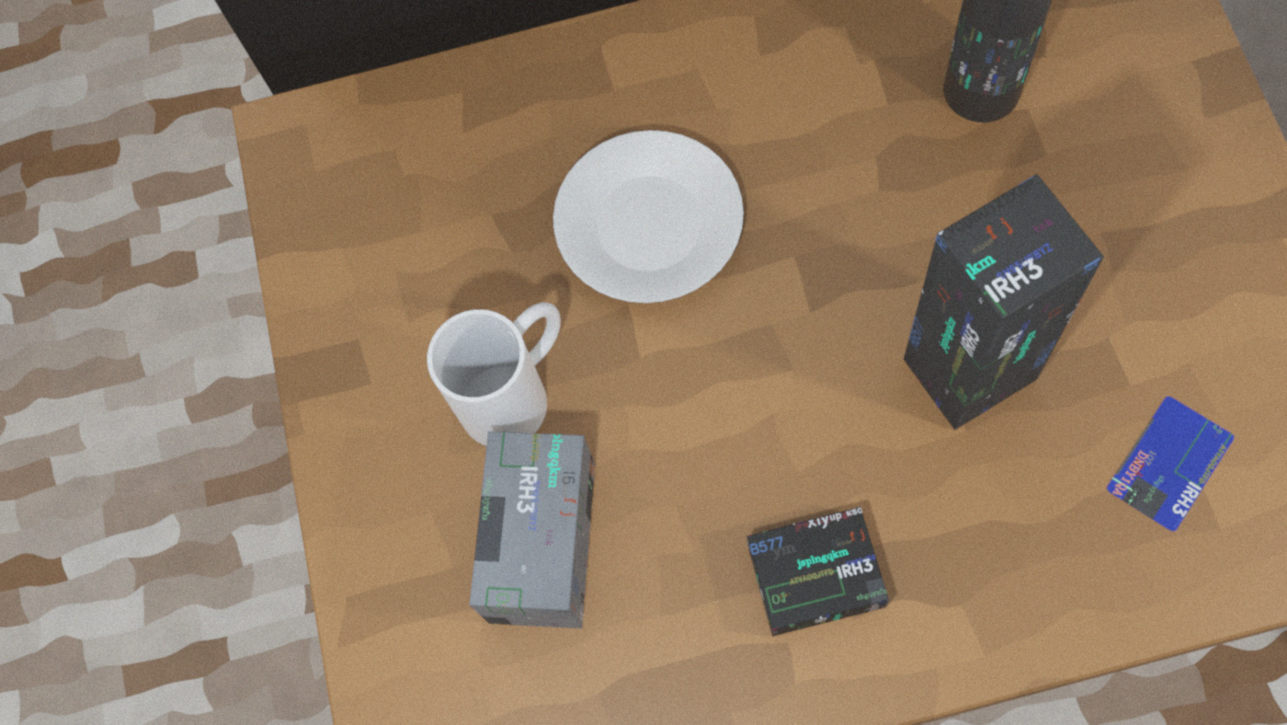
For the box located at column 816, row 571 versus pixel column 957, row 10, closer to the camera is the box located at column 816, row 571.
distance from the mug located at column 487, row 365 to pixel column 711, row 212 is roughly 20.7 cm
The card located at column 1170, row 463 appears at a camera distance of 99.7 cm.
The z-distance from the camera to the mug located at column 487, row 365 is 105.3 cm.
The distance between the lens and pixel column 398, row 650 is 99.5 cm.
From where the picture was taken, pixel column 837, row 109 is about 111.6 cm away.
From the look of it, pixel column 1034, row 111 is 110.2 cm from the camera.
